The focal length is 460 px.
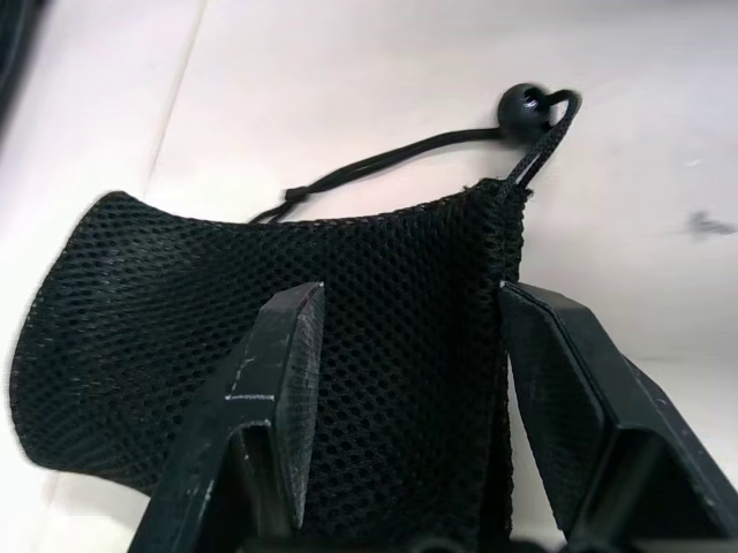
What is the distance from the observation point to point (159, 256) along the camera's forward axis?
0.481 ft

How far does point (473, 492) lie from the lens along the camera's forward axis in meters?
0.09

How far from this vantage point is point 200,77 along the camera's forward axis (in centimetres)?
21.4

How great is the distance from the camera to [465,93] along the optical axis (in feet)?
0.45

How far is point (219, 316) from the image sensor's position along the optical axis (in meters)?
0.13

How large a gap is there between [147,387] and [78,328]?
3.3cm

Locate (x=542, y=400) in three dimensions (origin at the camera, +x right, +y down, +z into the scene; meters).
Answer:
(0.030, 0.021, 0.077)

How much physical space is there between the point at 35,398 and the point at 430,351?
0.383 ft

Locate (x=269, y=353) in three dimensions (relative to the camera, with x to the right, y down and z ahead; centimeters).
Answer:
(-1.5, 1.1, 7.0)

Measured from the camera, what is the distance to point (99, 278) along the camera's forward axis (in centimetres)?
14.2

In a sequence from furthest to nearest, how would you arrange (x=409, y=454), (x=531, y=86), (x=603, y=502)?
(x=531, y=86) → (x=409, y=454) → (x=603, y=502)

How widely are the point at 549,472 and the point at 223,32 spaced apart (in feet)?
0.76

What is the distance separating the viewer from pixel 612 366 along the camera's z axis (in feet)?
0.22

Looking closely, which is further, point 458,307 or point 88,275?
point 88,275

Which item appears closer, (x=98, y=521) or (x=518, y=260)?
(x=518, y=260)

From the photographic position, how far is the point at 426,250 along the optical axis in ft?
0.39

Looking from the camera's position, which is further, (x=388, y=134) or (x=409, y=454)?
(x=388, y=134)

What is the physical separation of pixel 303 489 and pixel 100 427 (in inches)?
3.18

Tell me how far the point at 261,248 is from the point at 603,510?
0.11 metres

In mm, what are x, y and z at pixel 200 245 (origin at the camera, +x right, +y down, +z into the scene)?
(-55, -11, 148)

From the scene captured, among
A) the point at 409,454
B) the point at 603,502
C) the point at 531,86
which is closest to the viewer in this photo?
the point at 603,502

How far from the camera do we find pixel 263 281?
132 mm

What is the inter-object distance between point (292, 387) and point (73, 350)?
101 millimetres
